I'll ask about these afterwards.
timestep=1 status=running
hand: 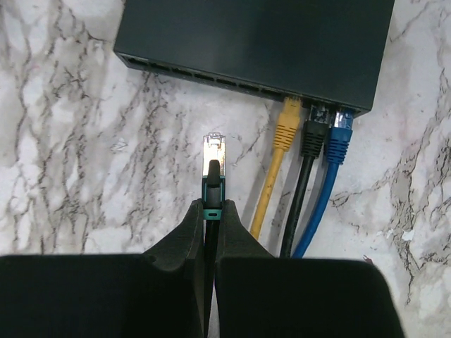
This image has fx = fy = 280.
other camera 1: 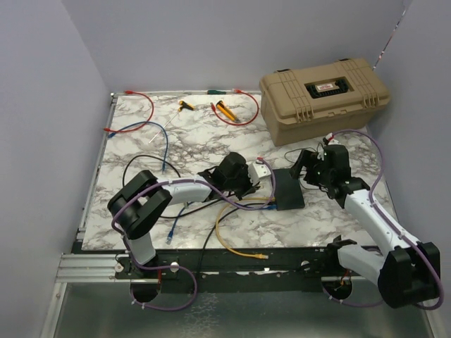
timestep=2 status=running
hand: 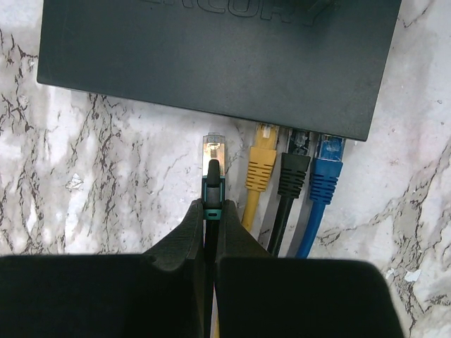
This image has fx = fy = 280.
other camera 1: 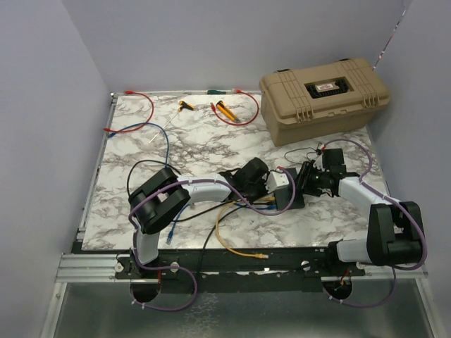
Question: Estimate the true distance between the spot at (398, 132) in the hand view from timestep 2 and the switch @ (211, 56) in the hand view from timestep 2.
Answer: 10.4 cm

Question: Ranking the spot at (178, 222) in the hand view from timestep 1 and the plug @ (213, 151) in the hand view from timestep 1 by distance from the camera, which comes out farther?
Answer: the spot at (178, 222) in the hand view from timestep 1

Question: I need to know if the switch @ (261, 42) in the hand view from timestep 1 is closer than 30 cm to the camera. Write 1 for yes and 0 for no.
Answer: 1

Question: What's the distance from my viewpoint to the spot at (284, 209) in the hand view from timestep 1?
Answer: 18.3 cm

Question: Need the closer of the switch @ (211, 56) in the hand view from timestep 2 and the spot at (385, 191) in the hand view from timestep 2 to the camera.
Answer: the switch @ (211, 56) in the hand view from timestep 2

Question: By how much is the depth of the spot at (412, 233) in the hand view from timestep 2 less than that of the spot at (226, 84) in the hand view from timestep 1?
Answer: 3.0 cm

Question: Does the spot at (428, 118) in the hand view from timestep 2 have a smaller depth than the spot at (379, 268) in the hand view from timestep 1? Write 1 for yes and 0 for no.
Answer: 1

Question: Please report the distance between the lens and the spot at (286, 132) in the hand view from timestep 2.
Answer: 14.9 cm

